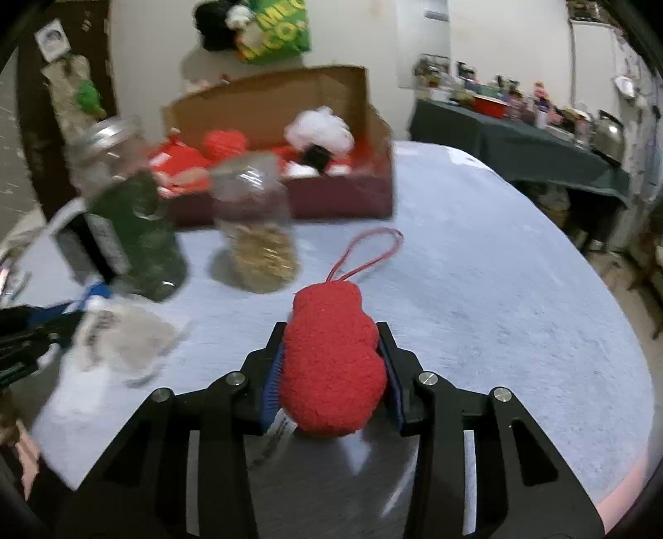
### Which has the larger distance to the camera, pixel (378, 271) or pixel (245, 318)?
pixel (378, 271)

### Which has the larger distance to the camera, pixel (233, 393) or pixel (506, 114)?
pixel (506, 114)

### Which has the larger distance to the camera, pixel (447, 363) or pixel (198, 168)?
pixel (198, 168)

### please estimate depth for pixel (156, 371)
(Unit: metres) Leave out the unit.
0.108

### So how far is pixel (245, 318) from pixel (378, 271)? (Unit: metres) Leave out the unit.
0.085

